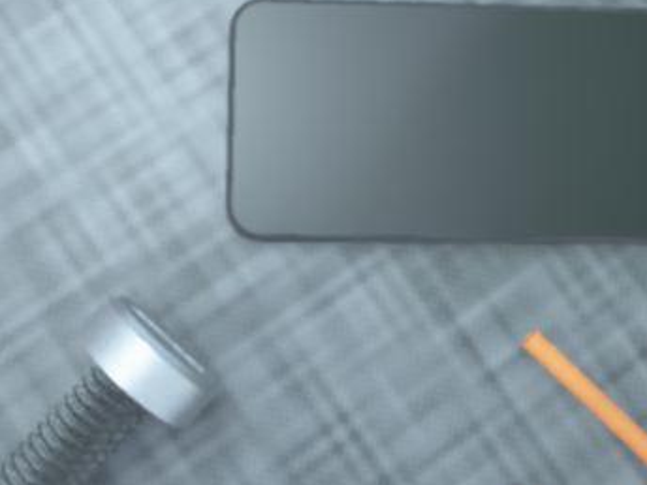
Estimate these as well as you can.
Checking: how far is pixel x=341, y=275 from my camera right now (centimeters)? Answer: 26.1 cm
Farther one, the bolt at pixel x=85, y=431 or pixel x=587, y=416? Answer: Pixel x=587, y=416
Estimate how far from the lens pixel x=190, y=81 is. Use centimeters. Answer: 26.0 cm
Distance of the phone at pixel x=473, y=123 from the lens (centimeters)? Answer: 25.7 cm
